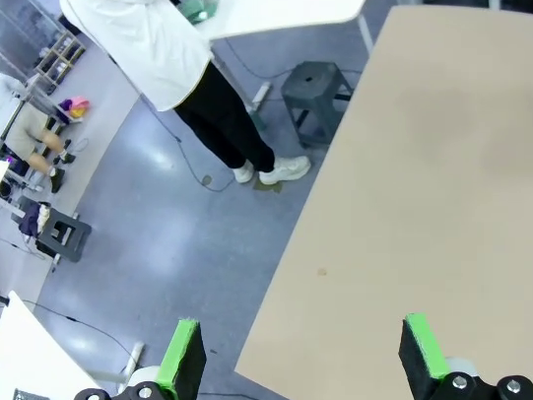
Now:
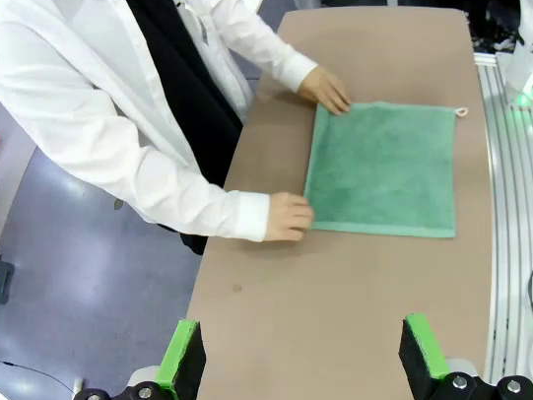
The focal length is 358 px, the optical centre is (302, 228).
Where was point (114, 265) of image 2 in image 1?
[194, 238]
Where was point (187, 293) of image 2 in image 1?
[264, 274]
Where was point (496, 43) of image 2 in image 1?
out of view
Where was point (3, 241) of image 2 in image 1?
[83, 203]
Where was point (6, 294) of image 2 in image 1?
[79, 253]
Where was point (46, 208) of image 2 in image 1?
[132, 176]
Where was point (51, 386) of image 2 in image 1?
[110, 347]
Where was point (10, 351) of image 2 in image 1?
[74, 307]
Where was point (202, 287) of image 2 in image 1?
[287, 266]
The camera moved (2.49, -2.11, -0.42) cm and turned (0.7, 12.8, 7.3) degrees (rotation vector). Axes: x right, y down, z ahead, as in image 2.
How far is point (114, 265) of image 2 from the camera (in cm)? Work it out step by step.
In image 1: (194, 238)
Lens distortion: too large to triangulate
Estimated depth ≈ 192.6 cm
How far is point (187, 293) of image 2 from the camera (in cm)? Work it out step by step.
In image 1: (264, 274)
Lens distortion: small
Corrected for the turn = (264, 274) rotated by (-0.7, -12.8, -7.3) degrees = (187, 291)
Parallax in y = 291 - 293 = -2 px, too small to triangulate
Estimated depth ≈ 174.1 cm
